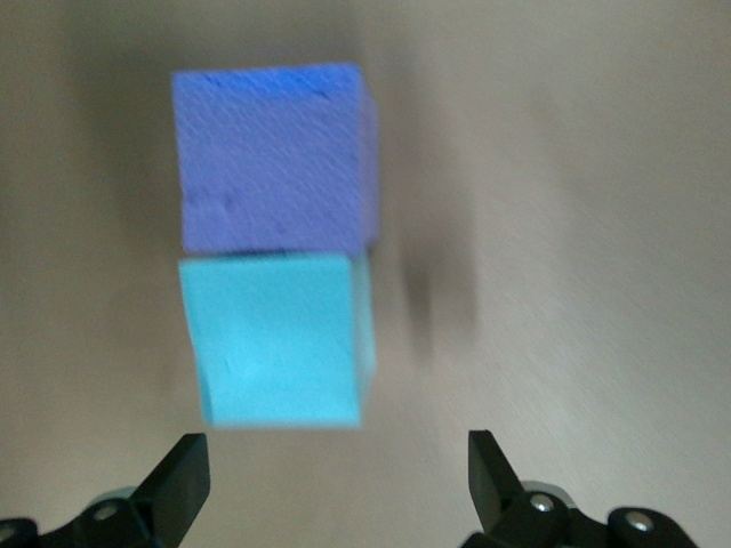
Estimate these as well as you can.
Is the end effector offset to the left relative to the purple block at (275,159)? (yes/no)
No.

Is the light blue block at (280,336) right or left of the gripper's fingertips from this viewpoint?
Left.

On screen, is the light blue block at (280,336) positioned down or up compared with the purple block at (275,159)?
Down.

